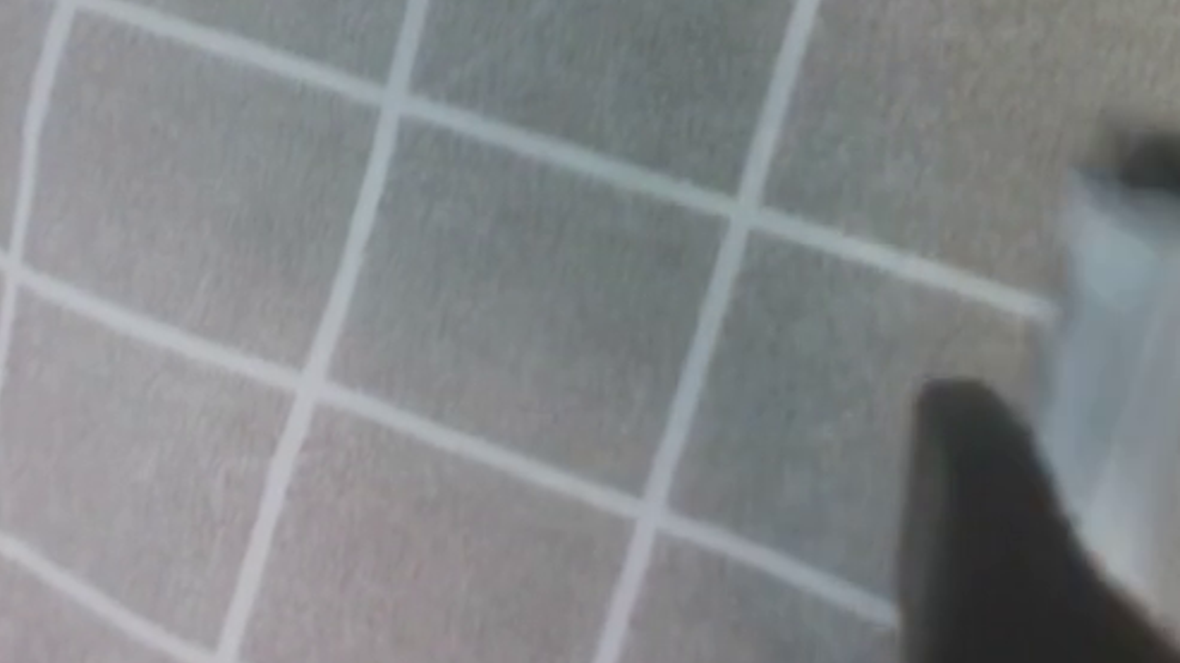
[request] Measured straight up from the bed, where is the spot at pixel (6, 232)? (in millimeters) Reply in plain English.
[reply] It's 0 millimeters up.
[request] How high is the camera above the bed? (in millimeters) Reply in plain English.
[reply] The camera is at 171 millimeters.
